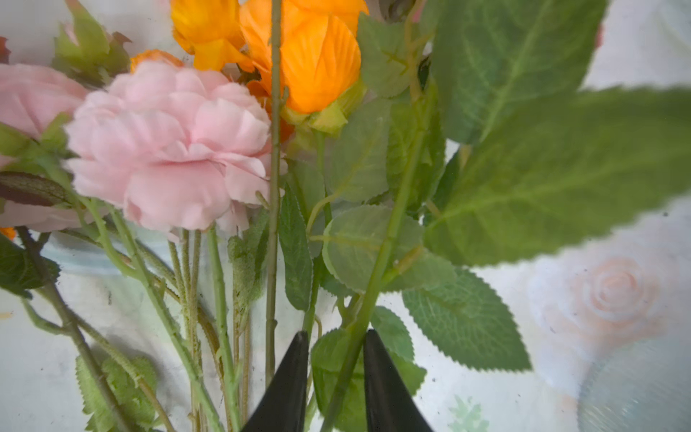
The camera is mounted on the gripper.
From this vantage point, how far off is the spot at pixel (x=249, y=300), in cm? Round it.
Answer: approx. 14 cm
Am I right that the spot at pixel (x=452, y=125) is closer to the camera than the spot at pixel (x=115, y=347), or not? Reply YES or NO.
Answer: YES
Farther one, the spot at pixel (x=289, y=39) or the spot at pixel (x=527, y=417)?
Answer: the spot at pixel (x=527, y=417)
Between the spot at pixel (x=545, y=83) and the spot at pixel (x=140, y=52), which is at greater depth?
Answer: the spot at pixel (x=140, y=52)
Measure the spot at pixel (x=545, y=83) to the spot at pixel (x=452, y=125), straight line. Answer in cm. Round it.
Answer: approx. 2 cm
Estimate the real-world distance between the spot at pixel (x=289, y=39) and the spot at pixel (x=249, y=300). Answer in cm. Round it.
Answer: approx. 13 cm
